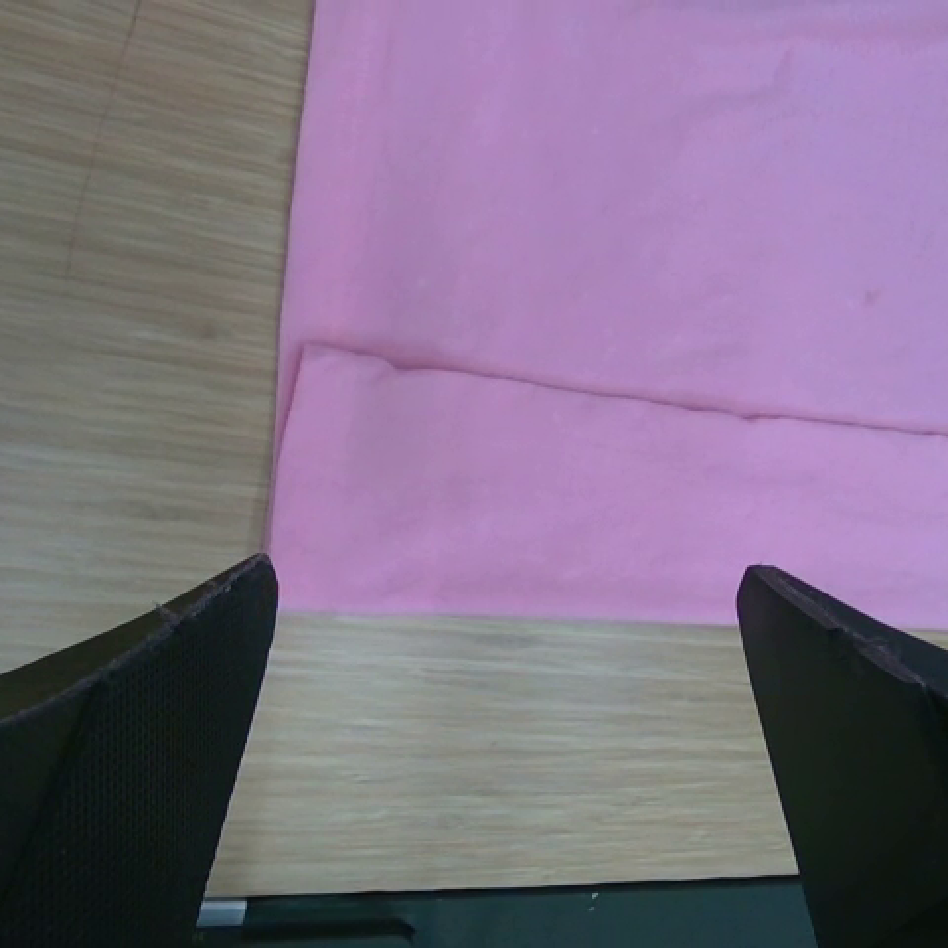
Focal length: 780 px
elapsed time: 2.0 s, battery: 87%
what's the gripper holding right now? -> nothing, its jaws are open
Can you confirm the jaws are lined up with the spot at (686, 297) to within 5 cm? Return a boolean. -> false
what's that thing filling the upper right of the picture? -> it's a piece of pink cloth with its lower edge folded over.
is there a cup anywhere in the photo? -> no, there isn't
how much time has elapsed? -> 2.0 s
What forward distance along the approach axis separates the fingertips from the spot at (686, 297)? Measure in cm. -> 19.4
